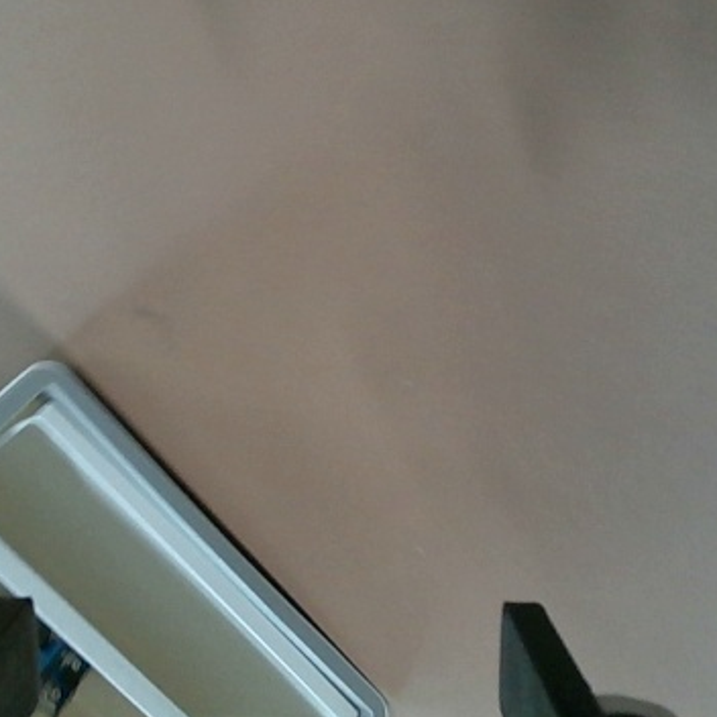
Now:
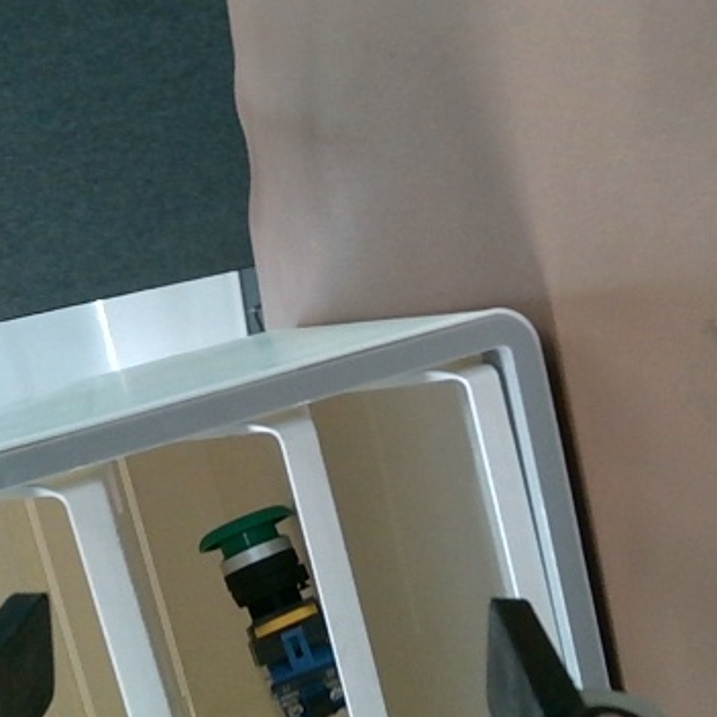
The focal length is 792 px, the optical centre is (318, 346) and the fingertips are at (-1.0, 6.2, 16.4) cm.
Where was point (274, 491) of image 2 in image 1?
out of view
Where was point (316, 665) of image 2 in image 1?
[53, 653]
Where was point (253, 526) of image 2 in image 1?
out of view
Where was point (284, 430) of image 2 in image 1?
out of view
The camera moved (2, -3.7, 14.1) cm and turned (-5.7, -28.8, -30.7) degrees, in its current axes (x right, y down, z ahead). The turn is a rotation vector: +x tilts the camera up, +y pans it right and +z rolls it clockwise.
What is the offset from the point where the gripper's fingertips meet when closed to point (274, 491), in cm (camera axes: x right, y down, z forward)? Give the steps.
Same point in image 1: out of view, so can't triangulate
Depth by eye: about 30.3 cm
Right of the camera = (x - centre x) * depth / focal length = (274 - 318) * 30.3 / 792 = -1.7 cm
Down from the camera = (y - centre y) * depth / focal length = (491 - 346) * 30.3 / 792 = 5.5 cm
From the fingertips = (right, down, depth) - fingertips = (-1.7, 5.5, 30.3) - (-1.0, 6.2, 16.4) = (-0.7, -0.7, 13.9) cm
Would the fingertips close on that exact spot? no
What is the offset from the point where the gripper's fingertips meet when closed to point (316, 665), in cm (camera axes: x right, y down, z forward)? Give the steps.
Same point in image 1: (53, 653)
Lens distortion: small
Corrected for the turn = (53, 653) rotated by (5.7, 28.8, 30.7) degrees = (357, 489)
Parallax in y = 489 - 665 = -176 px
Pixels from centre = 489 - 346 = 143 px
Depth = (focal length * move down - pixels from centre * move ahead) / parallax = (792 * (-3.7) - 143 * 14.1) / (-176) = (-2930.4 - 2016.3) / (-176) = -4946.7 / (-176) = 28.1 cm
Right of the camera = (x - centre x) * depth / focal length = (316 - 318) * 28.1 / 792 = -0.1 cm
Down from the camera = (y - centre y) * depth / focal length = (665 - 346) * 28.1 / 792 = 11.3 cm
From the fingertips = (right, down, depth) - fingertips = (-0.1, 11.3, 28.1) - (-1.0, 6.2, 16.4) = (0.9, 5.1, 11.7) cm
Would the fingertips close on that exact spot? no
